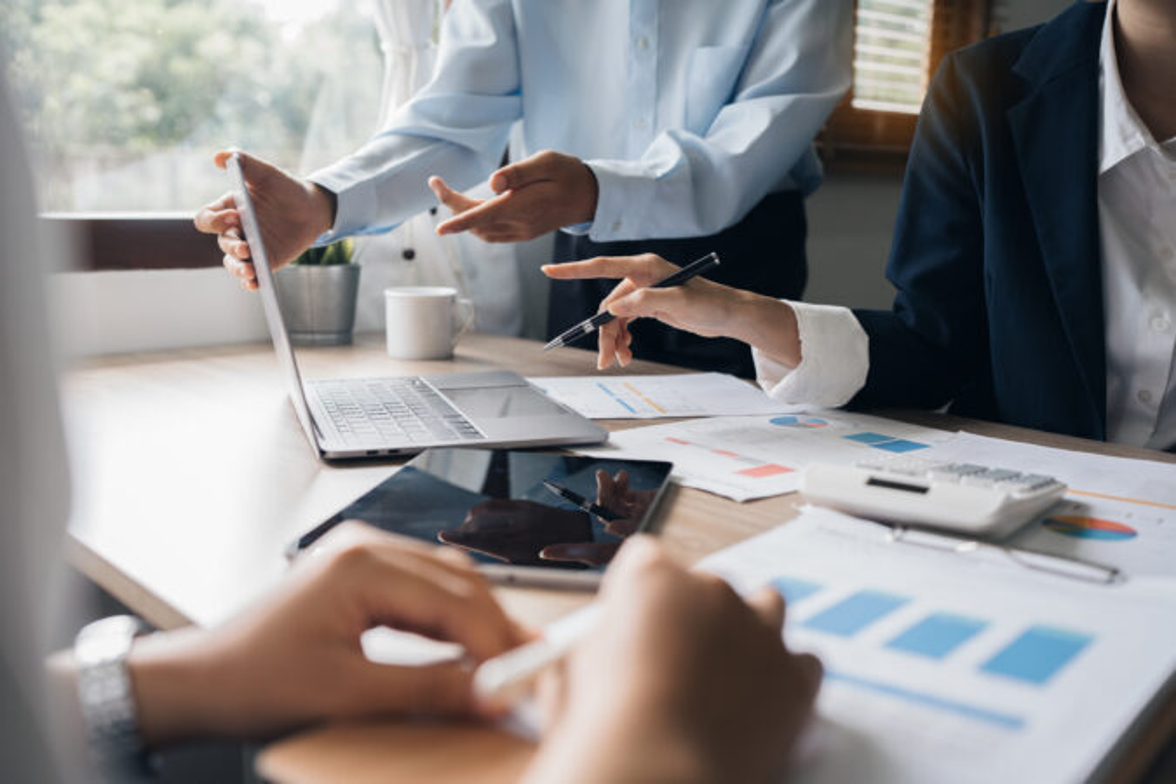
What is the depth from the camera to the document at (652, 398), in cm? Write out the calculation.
Opposite edges: (530, 378), (806, 409)
Actual span parallel to the image plane ≈ 26.8 cm
Span in the image = √((806 − 530)² + (409 − 378)²) = 278 px
Focal length ≈ 1140 px
Depth = focal length × actual span / span in the image = 1140 × 26.8 / 278 = 109.9 cm
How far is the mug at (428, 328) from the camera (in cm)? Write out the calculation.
Opposite edges: (384, 322), (472, 322)
Actual span parallel to the image plane ≈ 10.0 cm
Span in the image = 472 − 384 = 88 px
Depth = focal length × actual span / span in the image = 1140 × 10.0 / 88 = 129.5 cm
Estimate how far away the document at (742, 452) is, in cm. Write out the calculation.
Opposite edges: (576, 452), (952, 433)
Actual span parallel to the image plane ≈ 30.0 cm
Span in the image = √((952 − 576)² + (452 − 433)²) = 376 px
Depth = focal length × actual span / span in the image = 1140 × 30.0 / 376 = 91.0 cm
